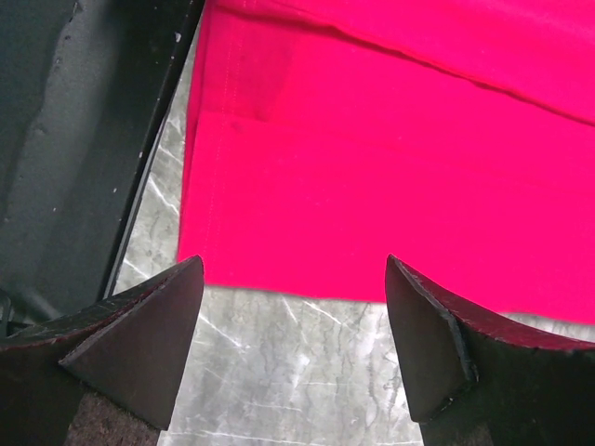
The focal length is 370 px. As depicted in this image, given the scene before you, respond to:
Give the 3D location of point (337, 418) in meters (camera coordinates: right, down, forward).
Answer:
(0.023, 0.137, 0.252)

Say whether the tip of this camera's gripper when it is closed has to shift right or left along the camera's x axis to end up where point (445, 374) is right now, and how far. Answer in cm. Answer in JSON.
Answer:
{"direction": "right", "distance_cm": 3.8}

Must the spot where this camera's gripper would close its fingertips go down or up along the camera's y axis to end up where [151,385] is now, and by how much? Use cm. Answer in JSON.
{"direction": "down", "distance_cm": 2.7}

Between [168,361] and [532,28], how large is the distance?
1.062 feet

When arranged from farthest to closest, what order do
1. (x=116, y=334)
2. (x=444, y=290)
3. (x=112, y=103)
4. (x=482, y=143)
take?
(x=482, y=143), (x=112, y=103), (x=444, y=290), (x=116, y=334)

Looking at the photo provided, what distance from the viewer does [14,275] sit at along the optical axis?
21.6 centimetres

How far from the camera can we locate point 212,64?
0.23 metres

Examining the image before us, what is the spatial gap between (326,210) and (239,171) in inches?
2.49

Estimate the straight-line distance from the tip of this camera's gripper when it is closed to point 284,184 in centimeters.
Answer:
10.3

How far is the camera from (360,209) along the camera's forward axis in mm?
251

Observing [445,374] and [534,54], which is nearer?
[445,374]

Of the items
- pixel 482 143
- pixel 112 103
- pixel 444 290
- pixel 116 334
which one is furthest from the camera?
pixel 482 143

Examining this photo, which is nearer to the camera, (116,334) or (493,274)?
(116,334)

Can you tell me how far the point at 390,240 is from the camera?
0.26 m

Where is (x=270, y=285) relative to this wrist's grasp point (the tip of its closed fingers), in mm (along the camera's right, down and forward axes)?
(-18, 24, 93)

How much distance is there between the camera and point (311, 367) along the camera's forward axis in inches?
9.80

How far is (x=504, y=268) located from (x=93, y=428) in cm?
27.3

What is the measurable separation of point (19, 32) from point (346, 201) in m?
0.22

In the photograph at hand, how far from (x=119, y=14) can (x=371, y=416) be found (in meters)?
0.31

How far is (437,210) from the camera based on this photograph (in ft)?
0.86

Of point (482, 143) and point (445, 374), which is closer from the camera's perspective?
point (445, 374)

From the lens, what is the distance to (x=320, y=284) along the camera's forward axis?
0.814ft

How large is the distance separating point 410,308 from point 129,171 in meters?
0.19

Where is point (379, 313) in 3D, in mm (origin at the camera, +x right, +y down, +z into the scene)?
(53, 65, 257)

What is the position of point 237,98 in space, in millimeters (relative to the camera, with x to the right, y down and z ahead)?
(-44, -79, 237)

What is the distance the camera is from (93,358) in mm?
73

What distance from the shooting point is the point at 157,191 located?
0.761ft
